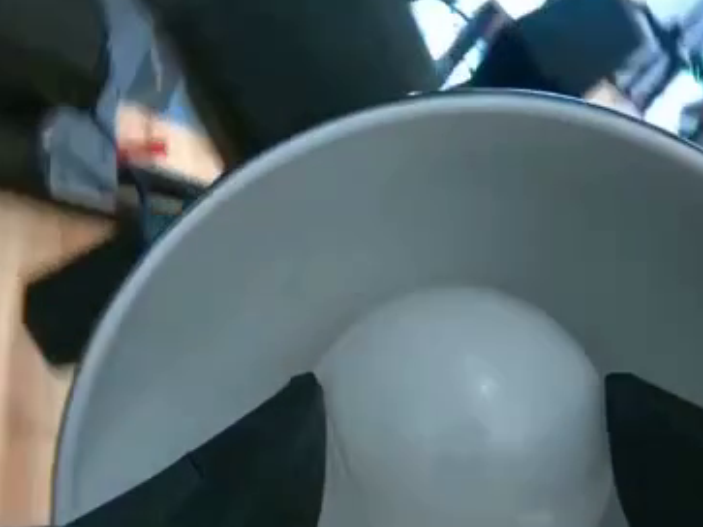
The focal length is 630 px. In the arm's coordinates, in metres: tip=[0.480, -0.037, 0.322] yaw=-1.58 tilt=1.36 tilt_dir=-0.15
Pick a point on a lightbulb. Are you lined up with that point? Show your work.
Lightbulb: pixel (467, 417)
Spot straight below the gripper: (487, 408)
Gap right in the image ≈ -0.004 m
Gap up in the image ≈ -0.004 m
Image right, in the arm's axes = (cos(yaw), sin(yaw)) = (cos(-1.58), sin(-1.58)) = (-0.009, -1.000)
Image up, in the arm's axes = (-sin(yaw), cos(yaw)) = (1.000, -0.009)
Move = gap right * image right + gap up * image up = -0.004 * (-0.009, -1.000) + (-0.004) * (1.000, -0.009) = (-0.004, 0.004) m
New position = tip + move = (0.480, -0.037) + (-0.004, 0.004) = (0.476, -0.033) m
Length of the move = sqrt((-0.004)^2 + 0.004^2) = 0.006 m
Lined up (within 0.02 m)? 0.006 < 0.02, so yes
